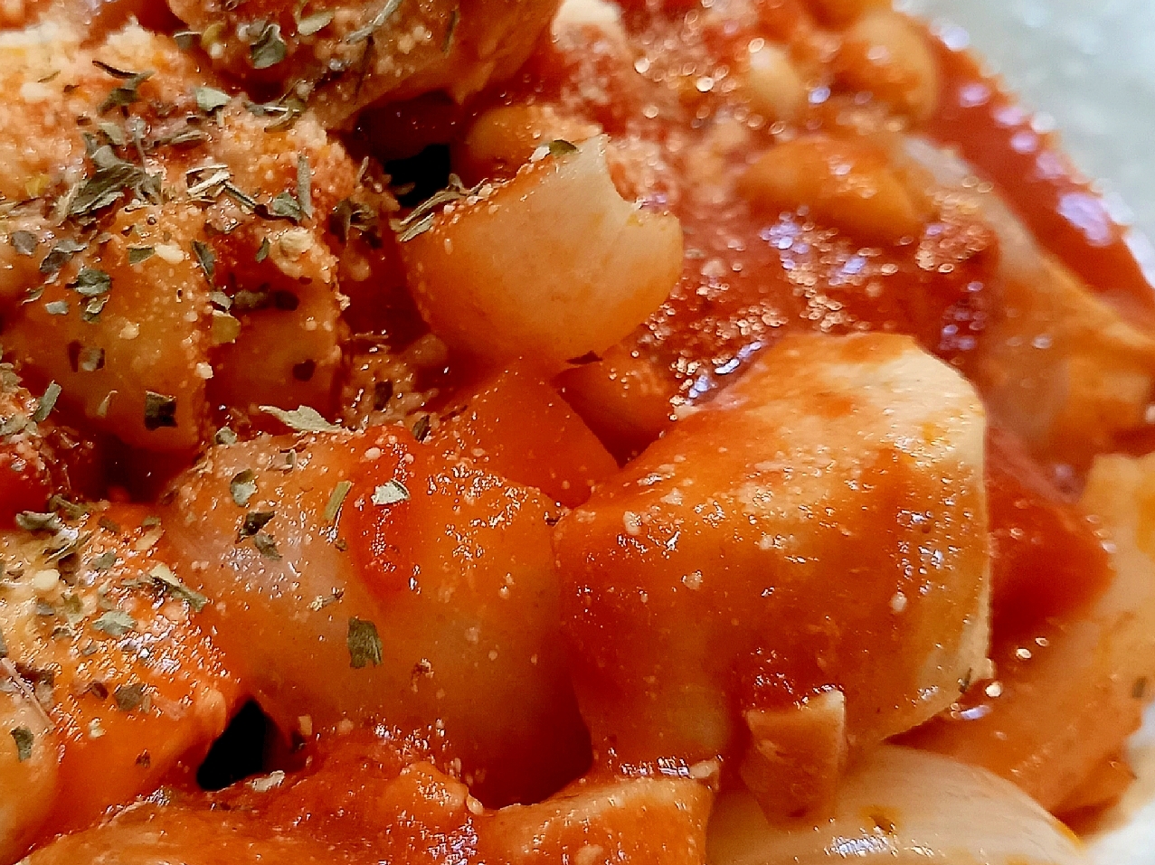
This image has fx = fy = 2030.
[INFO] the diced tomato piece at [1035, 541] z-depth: 16.9 cm
